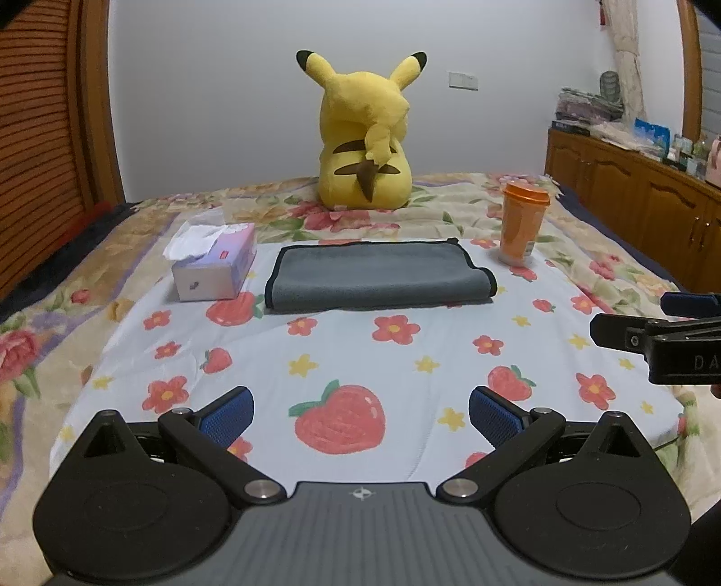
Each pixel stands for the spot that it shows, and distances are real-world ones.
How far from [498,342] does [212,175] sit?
1750 mm

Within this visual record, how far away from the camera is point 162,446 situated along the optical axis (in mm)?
83

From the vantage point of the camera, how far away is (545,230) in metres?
0.718

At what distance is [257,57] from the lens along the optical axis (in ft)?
4.135

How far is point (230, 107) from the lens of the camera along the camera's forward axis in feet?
4.571

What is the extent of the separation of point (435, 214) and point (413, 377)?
1.746 feet

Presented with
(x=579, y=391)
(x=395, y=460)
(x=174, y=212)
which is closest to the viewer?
(x=395, y=460)

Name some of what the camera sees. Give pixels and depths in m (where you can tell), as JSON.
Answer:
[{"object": "orange lidded cup", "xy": [523, 221], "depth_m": 0.478}, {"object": "black hem", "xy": [271, 282], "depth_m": 0.415}, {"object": "tissue box", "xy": [216, 266], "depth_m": 0.404}, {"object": "white strawberry-print cloth", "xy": [361, 361], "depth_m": 0.337}, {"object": "yellow plush toy", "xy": [365, 140], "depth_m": 0.679}, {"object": "wooden headboard", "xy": [41, 135]}]

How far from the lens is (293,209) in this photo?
0.817m

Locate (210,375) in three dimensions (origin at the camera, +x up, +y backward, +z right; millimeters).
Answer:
(-64, -312, -156)

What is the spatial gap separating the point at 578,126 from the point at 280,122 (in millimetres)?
1611

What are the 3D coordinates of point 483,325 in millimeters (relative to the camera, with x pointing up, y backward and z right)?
(-16, -388, 144)

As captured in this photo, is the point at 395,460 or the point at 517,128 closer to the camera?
the point at 395,460

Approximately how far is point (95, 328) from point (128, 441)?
1.484 feet

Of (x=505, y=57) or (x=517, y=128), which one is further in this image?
(x=517, y=128)

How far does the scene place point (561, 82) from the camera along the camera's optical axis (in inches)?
55.37

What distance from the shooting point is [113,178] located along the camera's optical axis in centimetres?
136.9

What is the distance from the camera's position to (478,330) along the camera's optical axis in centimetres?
37.9
